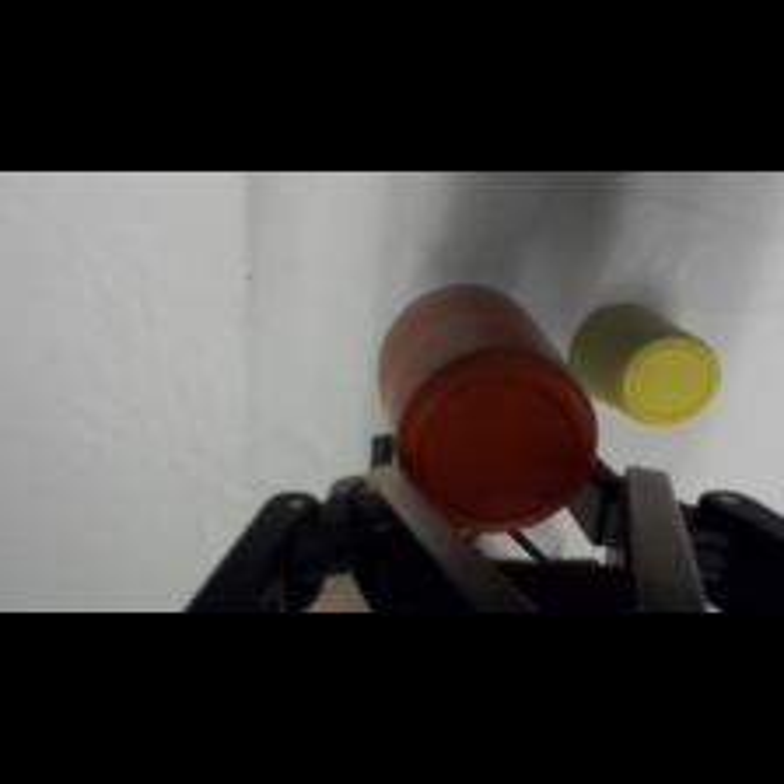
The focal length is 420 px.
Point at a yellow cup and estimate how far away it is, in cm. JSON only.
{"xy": [645, 362], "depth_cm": 25.2}
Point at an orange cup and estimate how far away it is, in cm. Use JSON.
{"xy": [484, 425], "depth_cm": 12.0}
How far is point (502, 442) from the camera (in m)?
0.121
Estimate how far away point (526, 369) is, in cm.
11.5
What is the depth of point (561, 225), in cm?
31.0
